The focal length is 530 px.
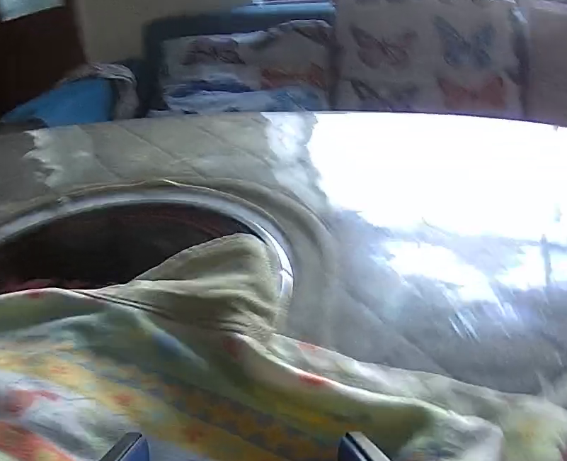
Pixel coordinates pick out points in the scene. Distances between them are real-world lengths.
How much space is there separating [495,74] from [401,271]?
1.514m

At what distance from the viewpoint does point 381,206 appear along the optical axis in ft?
1.130

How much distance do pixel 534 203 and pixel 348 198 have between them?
5.29 inches

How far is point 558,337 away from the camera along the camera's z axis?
218mm

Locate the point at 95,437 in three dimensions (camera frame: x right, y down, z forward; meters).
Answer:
(-0.061, 0.066, 0.153)

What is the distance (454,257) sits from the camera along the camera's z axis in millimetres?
285

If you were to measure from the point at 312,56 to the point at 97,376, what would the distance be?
65.76 inches

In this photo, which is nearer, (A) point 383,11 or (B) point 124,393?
(B) point 124,393

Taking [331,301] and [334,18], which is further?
[334,18]

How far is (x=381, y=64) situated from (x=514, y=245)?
145.7 cm

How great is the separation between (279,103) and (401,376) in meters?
1.520

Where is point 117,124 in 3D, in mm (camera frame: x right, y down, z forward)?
(-194, -131, 599)

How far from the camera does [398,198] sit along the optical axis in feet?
1.169

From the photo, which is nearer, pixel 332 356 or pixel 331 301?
pixel 332 356

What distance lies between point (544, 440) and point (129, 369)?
0.148m

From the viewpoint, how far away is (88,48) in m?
2.088

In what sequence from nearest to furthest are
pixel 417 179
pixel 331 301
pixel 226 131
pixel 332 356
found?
pixel 332 356
pixel 331 301
pixel 417 179
pixel 226 131

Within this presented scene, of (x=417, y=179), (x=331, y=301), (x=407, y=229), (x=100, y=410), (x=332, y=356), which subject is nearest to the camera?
(x=100, y=410)

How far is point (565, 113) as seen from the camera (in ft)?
4.918

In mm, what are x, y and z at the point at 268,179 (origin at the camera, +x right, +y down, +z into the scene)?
(-11, -39, 399)

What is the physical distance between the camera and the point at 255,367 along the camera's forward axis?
0.176m

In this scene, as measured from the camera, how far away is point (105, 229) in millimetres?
355

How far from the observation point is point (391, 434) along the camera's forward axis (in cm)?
14.5
